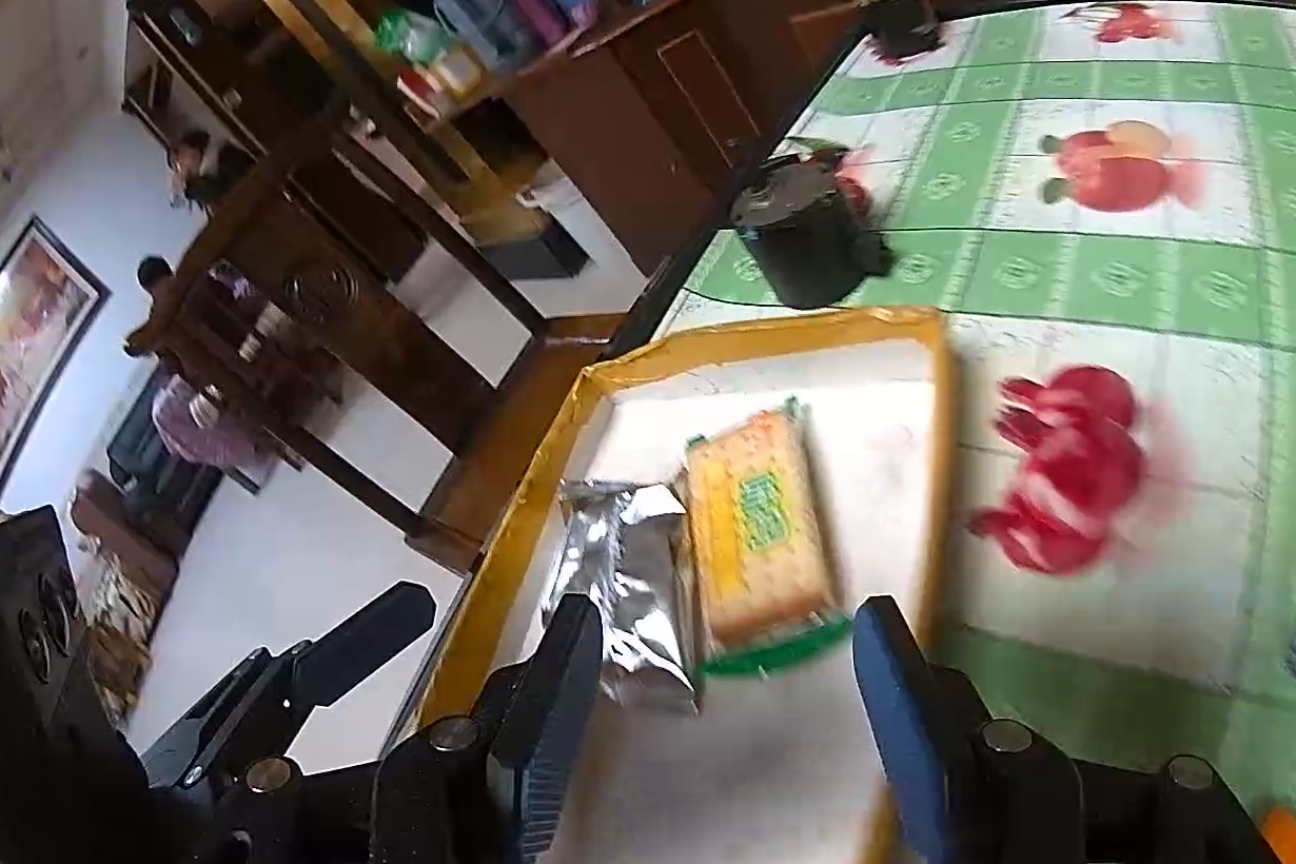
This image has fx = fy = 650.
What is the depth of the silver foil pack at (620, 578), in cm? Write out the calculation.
Real size ≈ 9.1 cm
Edge pixels: (618, 702), (623, 483)
Size in the image = √((623 - 618)² + (702 - 483)²) = 219 px
Distance = focal length × real size / size in the image = 650 × 9.1 / 219 = 27.0 cm
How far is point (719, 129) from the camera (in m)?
1.39
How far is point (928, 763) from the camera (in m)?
0.07
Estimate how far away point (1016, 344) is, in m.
0.25
